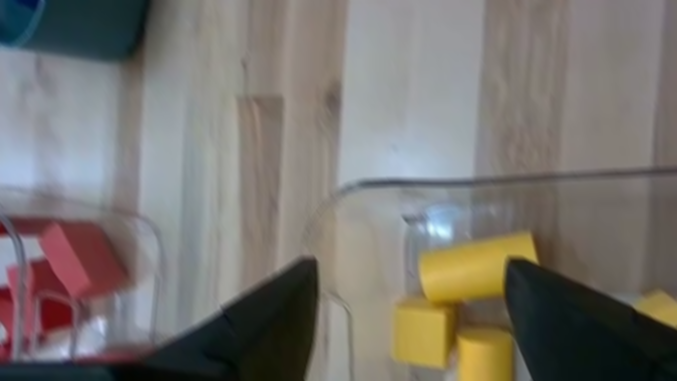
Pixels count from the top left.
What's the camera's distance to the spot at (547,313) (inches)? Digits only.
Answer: 3.0
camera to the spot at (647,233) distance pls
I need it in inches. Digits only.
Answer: 8.3
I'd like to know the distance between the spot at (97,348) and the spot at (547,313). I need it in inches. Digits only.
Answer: 15.7
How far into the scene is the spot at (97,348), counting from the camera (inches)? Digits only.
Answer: 14.6
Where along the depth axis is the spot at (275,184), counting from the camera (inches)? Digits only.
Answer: 11.9
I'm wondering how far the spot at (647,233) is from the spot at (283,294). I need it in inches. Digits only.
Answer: 8.5
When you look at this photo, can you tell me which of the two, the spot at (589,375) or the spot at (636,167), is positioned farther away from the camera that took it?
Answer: spot at (636,167)
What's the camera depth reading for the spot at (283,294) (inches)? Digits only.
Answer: 3.3
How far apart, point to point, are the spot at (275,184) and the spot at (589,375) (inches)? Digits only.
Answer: 10.0
